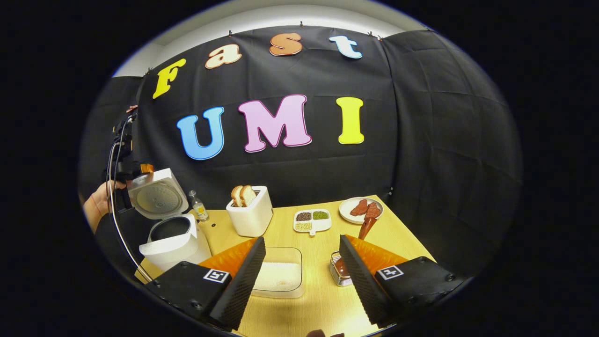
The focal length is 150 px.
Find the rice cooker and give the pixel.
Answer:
(174, 243)

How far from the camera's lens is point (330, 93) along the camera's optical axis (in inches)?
28.13

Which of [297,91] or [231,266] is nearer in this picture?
[231,266]

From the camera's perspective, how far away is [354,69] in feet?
2.195

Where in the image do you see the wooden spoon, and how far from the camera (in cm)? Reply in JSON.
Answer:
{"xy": [364, 230], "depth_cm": 30.9}

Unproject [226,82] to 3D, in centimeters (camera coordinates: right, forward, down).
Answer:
(-41.3, 61.9, -56.9)

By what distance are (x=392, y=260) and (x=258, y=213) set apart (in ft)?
1.701

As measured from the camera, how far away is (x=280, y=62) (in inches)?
24.48

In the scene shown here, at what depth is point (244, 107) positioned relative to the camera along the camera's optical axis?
686 millimetres

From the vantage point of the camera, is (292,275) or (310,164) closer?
(292,275)

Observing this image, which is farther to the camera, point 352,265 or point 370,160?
point 370,160

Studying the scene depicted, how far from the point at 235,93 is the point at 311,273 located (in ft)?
3.122

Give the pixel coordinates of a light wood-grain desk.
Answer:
(323, 299)

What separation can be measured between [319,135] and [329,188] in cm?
36.0

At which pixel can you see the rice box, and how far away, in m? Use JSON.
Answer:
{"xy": [281, 276], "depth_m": 0.326}

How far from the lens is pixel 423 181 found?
685 millimetres

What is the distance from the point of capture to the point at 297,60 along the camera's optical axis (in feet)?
2.058

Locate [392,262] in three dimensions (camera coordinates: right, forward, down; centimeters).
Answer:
(6.6, 7.2, 7.3)

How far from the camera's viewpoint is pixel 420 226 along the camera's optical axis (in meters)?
0.692

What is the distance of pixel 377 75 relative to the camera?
0.688 metres

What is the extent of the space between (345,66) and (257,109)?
24.16 inches
